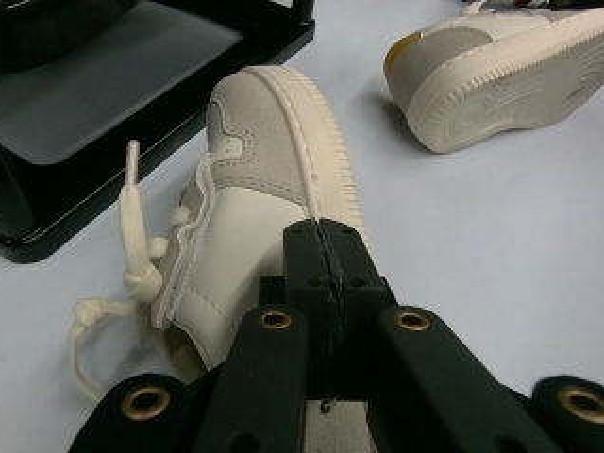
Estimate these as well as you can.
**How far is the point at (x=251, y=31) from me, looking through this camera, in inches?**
12.0 inches

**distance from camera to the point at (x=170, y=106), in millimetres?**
231 millimetres

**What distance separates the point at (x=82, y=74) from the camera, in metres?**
0.254 metres

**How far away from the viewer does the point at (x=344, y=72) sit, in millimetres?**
300 millimetres

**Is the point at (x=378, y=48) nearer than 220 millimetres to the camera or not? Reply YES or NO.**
NO

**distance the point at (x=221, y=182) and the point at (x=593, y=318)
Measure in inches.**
7.4 inches

